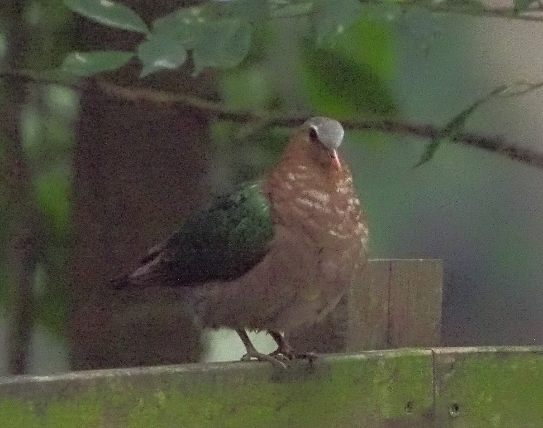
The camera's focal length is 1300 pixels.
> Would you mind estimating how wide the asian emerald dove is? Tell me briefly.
About 10.1 centimeters.
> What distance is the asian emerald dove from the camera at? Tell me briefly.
Roughly 84.5 centimeters.
